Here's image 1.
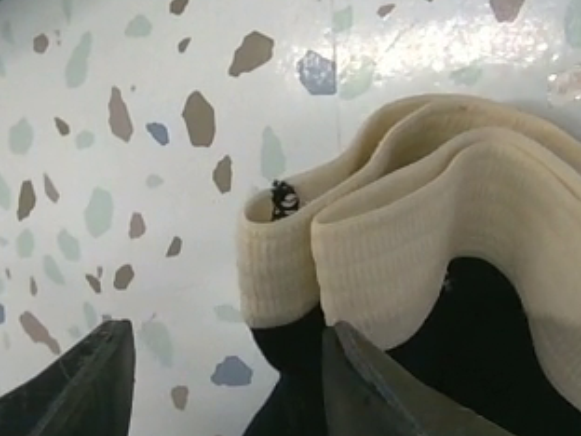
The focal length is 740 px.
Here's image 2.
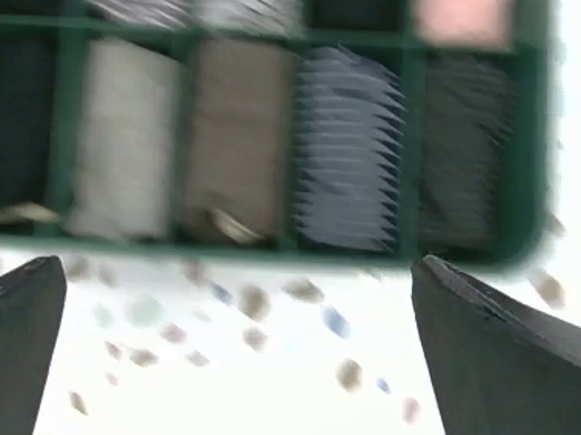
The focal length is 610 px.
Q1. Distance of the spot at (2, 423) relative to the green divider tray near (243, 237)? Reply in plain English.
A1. As the crow flies, the green divider tray near (243, 237) to the spot at (2, 423) is 20 cm.

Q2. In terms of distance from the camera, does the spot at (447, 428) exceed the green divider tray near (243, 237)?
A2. No.

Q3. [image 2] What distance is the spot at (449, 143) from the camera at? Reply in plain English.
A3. The distance between the lens and the spot at (449, 143) is 31 cm.

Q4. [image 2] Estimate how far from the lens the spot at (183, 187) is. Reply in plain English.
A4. Along the camera's viewing axis, the spot at (183, 187) is 30 cm out.

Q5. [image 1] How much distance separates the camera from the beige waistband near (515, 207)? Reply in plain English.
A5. The z-distance from the camera to the beige waistband near (515, 207) is 17 cm.

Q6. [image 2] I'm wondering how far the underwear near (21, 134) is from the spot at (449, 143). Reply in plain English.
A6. distance from the spot at (449, 143) to the underwear near (21, 134) is roughly 22 cm

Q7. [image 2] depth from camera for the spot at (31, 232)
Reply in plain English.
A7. Along the camera's viewing axis, the spot at (31, 232) is 32 cm out.

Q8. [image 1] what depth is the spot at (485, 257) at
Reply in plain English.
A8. The distance between the lens and the spot at (485, 257) is 18 cm.

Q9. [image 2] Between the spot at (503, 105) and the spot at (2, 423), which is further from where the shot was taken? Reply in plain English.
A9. Measured from the camera, the farther of the spot at (2, 423) and the spot at (503, 105) is the spot at (503, 105).

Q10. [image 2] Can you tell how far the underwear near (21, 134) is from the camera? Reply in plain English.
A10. The underwear near (21, 134) has a depth from the camera of 31 cm.

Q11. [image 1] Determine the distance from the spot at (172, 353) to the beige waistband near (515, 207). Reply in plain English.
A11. Going straight from the spot at (172, 353) to the beige waistband near (515, 207) covers 15 cm.

